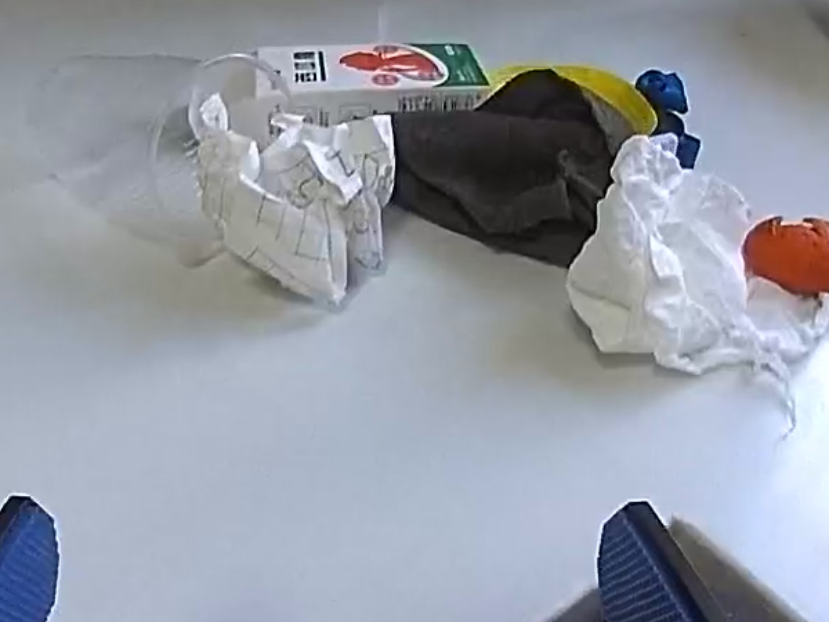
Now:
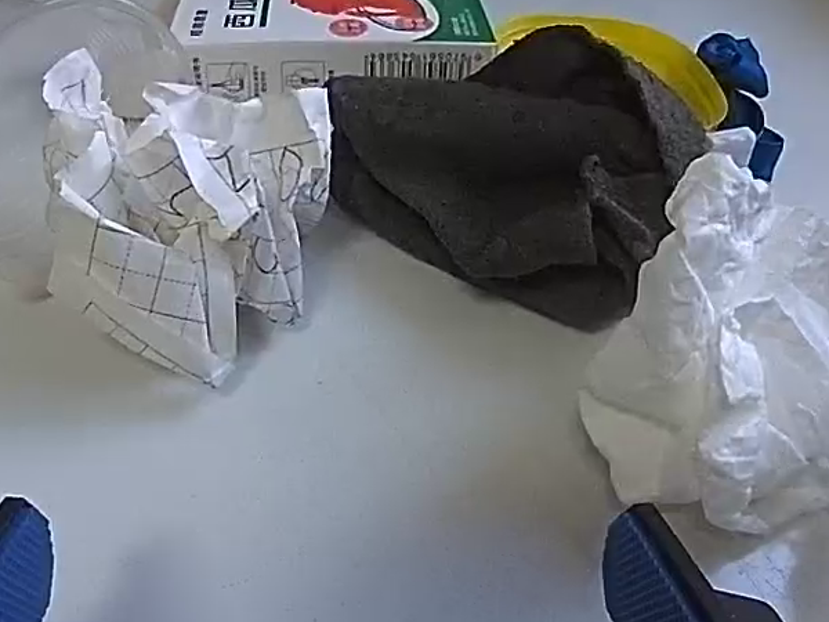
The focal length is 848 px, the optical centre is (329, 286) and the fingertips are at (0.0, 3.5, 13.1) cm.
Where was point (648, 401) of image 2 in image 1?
[609, 288]
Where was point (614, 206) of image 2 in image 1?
[579, 180]
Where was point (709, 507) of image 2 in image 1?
[656, 351]
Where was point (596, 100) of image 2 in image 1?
[564, 117]
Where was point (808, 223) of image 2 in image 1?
[704, 179]
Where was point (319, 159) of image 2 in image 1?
[389, 161]
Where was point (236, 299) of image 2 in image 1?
[346, 248]
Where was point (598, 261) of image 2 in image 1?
[573, 218]
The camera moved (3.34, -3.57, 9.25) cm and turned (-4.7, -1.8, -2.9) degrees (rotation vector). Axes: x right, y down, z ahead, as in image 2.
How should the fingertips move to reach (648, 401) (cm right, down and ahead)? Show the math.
Same point in image 1: (609, 288)
Lens distortion: significant, but it mostly cancels in the depth
Without the rotation = (609, 288) rotated by (4.7, 1.8, 2.9) degrees = (641, 233)
Disparity in y = 233 - 401 = -168 px
Pixels from centre = 233 - 286 = -53 px
Depth = (focal length * move down - pixels from centre * move ahead) / disparity = (848 * (-3.57) - (-53) * 9.25) / (-168) = (-3027.36 - (-490.25)) / (-168) = -2537.11 / (-168) = 15.1 cm
Right of the camera ~ 6.0 cm
Down from the camera ~ 2.2 cm
From the fingertips = (right, down, depth) - fingertips = (6.0, 2.2, 15.1) - (0.0, 3.5, 13.1) = (6.0, -1.3, 2.0) cm
Would closing now pinch that exact spot? no
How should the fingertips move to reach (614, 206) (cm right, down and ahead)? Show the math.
Same point in image 1: (579, 180)
Lens distortion: small
Without the rotation = (579, 180) rotated by (4.7, 1.8, 2.9) degrees = (619, 121)
Disparity in y = 121 - 206 = -85 px
Pixels from centre = 121 - 286 = -165 px
Depth = (focal length * move down - pixels from centre * move ahead) / disparity = (848 * (-3.57) - (-165) * 9.25) / (-85) = (-3027.36 - (-1526.25)) / (-85) = -1501.11 / (-85) = 17.7 cm
Right of the camera ~ 6.2 cm
Down from the camera ~ -1.7 cm
From the fingertips = (right, down, depth) - fingertips = (6.2, -1.7, 17.7) - (0.0, 3.5, 13.1) = (6.2, -5.2, 4.6) cm
Would closing now pinch that exact spot? no
